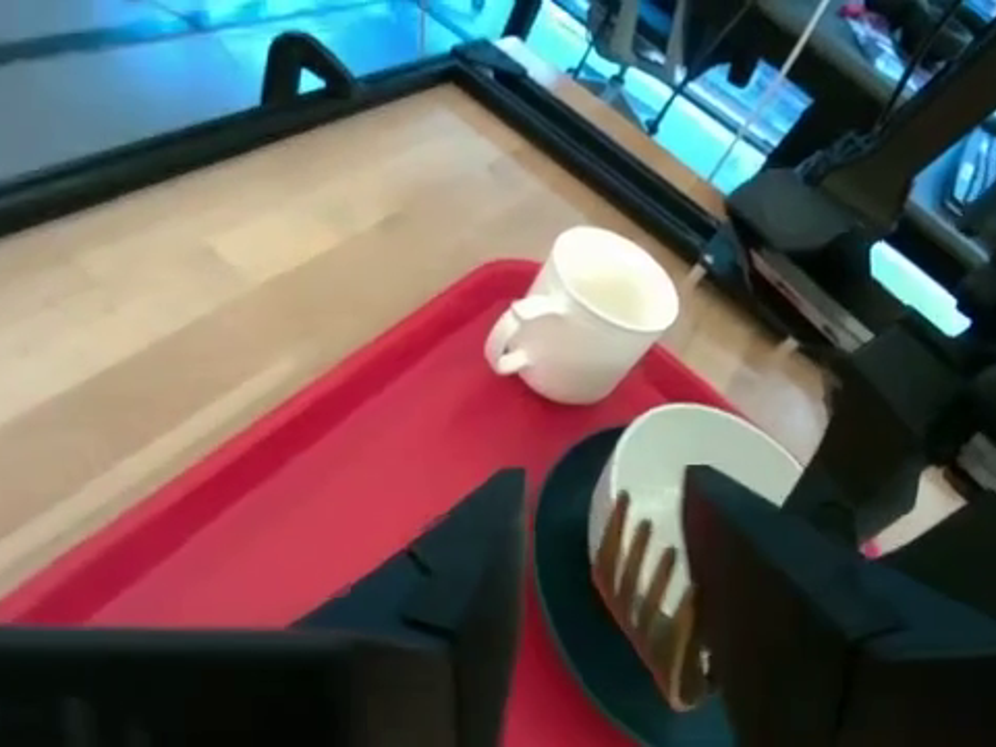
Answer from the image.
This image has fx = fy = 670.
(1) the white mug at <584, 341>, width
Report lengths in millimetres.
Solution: 81
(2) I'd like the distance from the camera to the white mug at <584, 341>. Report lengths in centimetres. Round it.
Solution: 41
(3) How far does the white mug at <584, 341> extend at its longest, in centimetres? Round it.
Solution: 12
